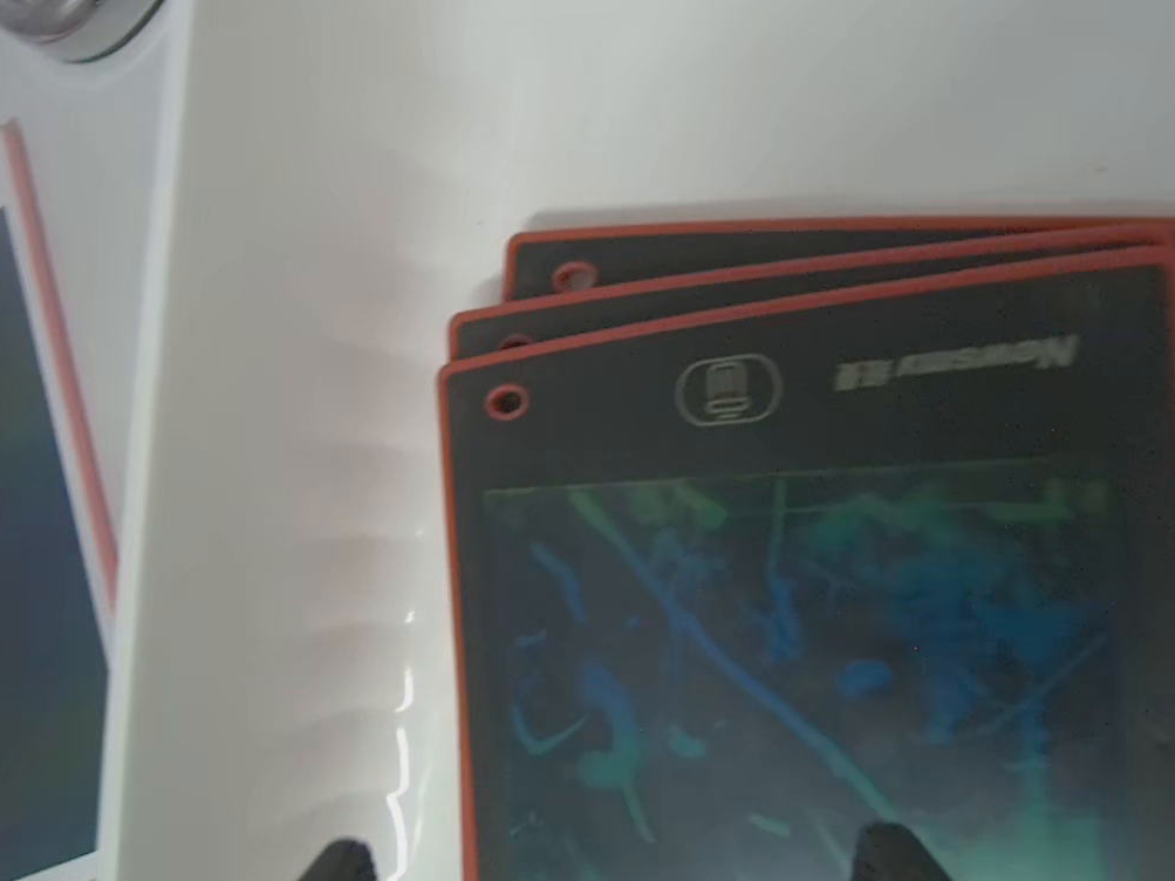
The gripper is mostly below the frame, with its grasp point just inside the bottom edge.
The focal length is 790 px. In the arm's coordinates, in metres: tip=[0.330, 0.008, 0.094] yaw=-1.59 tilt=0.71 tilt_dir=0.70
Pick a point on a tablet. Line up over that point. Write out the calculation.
Tablet: pixel (832, 552)
Where the gripper would land: (691, 731)
Error right in the picture ≈ 0.024 m
Error up in the picture ≈ 0.032 m
Picture right, in the arm's axes = (cos(yaw), sin(yaw)) = (cos(-1.59), sin(-1.59)) = (-0.019, -1.000)
Picture up, in the arm's axes = (-sin(yaw), cos(yaw)) = (1.000, -0.019)
Move = error right × picture right + error up × picture up = 0.024 × (-0.019, -1.000) + 0.032 × (1.000, -0.019) = (0.032, -0.025) m
Target = tip + move = (0.330, 0.008) + (0.032, -0.025) = (0.362, -0.017) m
Distance to move = √(0.032² + (-0.025)²) = 0.041 m
Lined up to begin with (within 0.02 m)? 0.041 ≥ 0.02, so no
